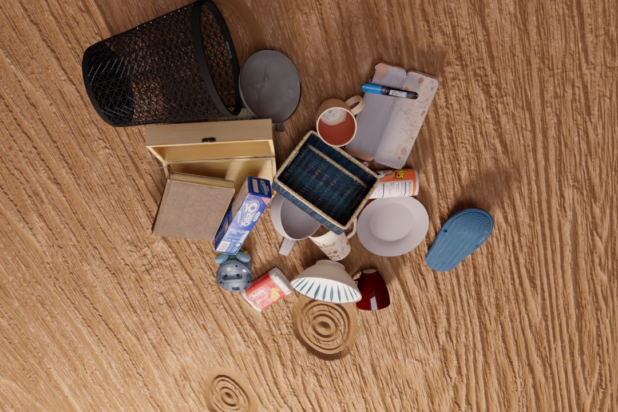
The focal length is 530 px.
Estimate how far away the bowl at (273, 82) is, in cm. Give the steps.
Edge pixels: (273, 49), (273, 124)
True size ≈ 15.2 cm
Size in the image = 124 − 49 = 75 px
Distance = focal length × true size ÷ size in the image = 530 × 15.2 ÷ 75 = 107.4 cm
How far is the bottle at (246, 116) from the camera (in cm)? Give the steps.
Edge pixels: (210, 120), (284, 131)
True size ≈ 16.1 cm
Size in the image = √((284 − 210)² + (131 − 120)²) = 75 px
Distance = focal length × true size ÷ size in the image = 530 × 16.1 ÷ 75 = 113.8 cm
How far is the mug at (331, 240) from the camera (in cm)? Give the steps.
Edge pixels: (309, 236), (352, 236)
True size ≈ 10.5 cm
Size in the image = 352 − 309 = 43 px
Distance = focal length × true size ÷ size in the image = 530 × 10.5 ÷ 43 = 129.4 cm
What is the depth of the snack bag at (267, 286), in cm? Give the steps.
Edge pixels: (247, 301), (286, 277)
True size ≈ 11.9 cm
Size in the image = √((286 − 247)² + (301 − 277)²) = 46 px
Distance = focal length × true size ÷ size in the image = 530 × 11.9 ÷ 46 = 137.1 cm
